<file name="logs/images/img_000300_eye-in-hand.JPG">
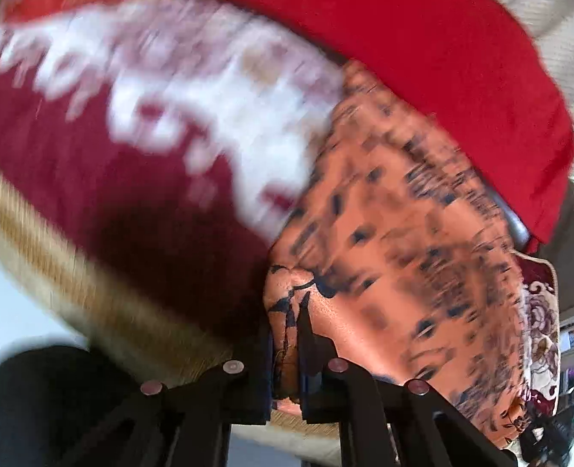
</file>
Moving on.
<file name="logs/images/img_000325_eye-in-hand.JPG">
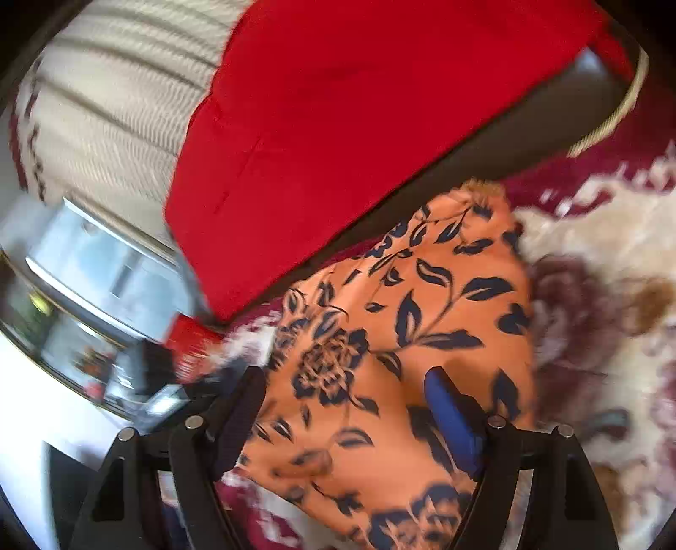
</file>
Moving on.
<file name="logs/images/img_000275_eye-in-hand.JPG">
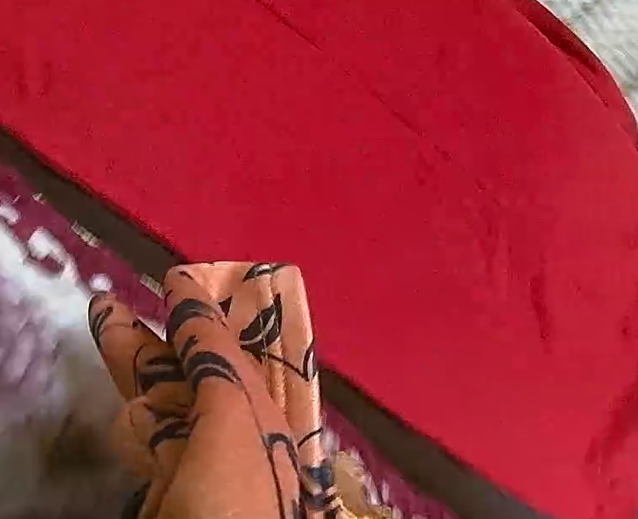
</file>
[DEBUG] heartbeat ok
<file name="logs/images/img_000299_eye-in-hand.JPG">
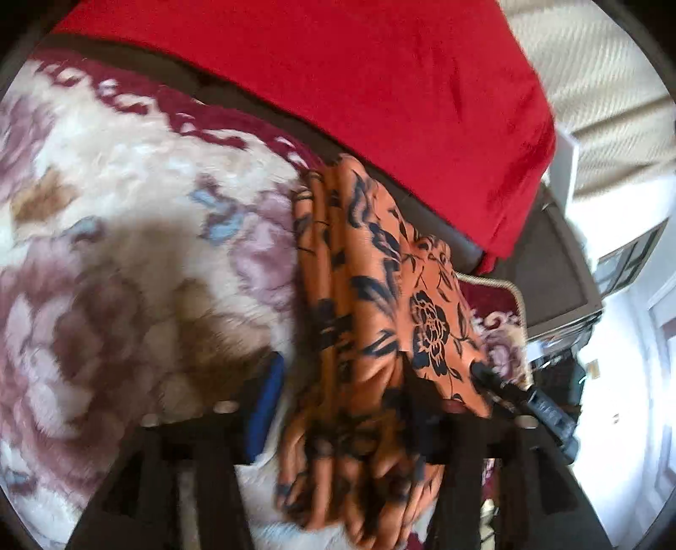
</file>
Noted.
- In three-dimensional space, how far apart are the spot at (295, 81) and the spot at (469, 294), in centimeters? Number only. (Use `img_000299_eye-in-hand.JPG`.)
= 52.3
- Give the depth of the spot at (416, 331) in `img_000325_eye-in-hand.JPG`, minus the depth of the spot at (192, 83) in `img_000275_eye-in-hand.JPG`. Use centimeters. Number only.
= -27.9
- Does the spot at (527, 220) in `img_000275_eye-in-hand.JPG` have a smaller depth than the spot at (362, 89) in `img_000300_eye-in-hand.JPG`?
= no
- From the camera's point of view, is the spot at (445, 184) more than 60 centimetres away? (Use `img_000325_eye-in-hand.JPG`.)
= no
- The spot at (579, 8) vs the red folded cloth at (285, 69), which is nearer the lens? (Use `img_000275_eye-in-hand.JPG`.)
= red folded cloth at (285, 69)
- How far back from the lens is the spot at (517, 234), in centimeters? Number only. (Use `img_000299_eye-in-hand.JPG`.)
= 49.7
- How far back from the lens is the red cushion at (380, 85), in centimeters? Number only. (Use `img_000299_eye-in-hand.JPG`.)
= 24.2
